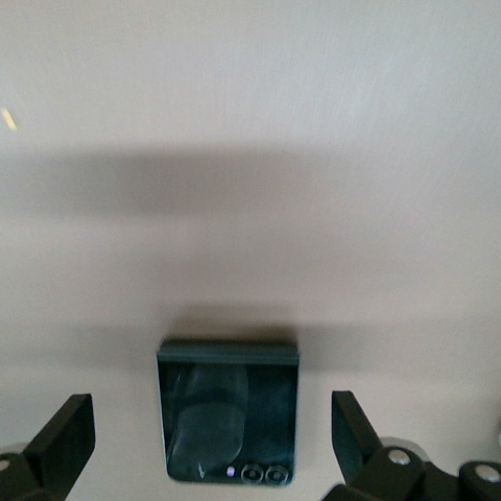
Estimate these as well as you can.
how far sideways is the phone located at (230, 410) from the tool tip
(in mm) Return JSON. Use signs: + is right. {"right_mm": 6}
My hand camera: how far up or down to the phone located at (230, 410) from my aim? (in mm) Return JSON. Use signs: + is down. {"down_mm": 28}
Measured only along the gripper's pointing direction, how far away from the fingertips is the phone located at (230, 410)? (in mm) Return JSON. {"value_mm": 42}
